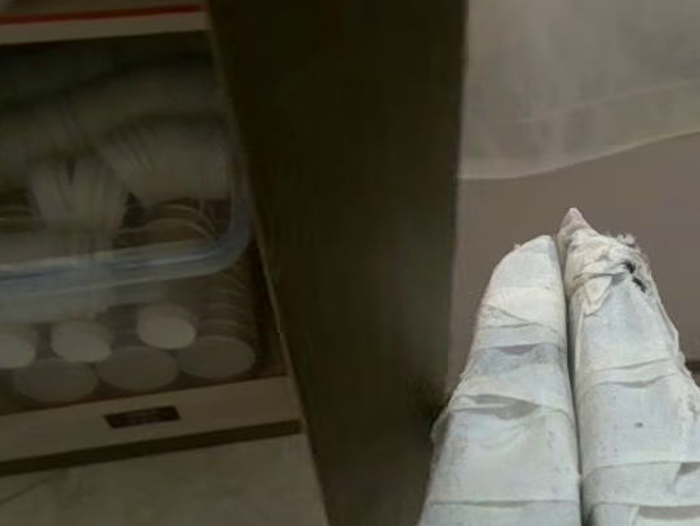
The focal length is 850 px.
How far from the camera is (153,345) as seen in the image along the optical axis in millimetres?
885

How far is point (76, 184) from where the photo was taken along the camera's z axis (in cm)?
84.3

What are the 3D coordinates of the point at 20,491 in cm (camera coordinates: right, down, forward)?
(-35.5, 25.2, 98.1)

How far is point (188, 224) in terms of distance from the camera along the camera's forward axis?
0.88 m

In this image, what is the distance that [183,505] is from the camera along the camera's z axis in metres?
0.95

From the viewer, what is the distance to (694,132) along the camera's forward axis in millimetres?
654

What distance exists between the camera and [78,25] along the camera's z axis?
0.66 metres

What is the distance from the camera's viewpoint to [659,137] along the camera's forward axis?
25.62 inches

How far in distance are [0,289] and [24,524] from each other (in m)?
0.32

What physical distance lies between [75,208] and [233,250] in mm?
166

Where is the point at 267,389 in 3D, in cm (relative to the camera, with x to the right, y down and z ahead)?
(-8.3, 13.5, 90.9)

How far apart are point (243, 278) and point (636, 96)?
1.334 feet

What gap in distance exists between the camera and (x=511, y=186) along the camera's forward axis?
67.8cm

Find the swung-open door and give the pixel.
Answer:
[332,157]
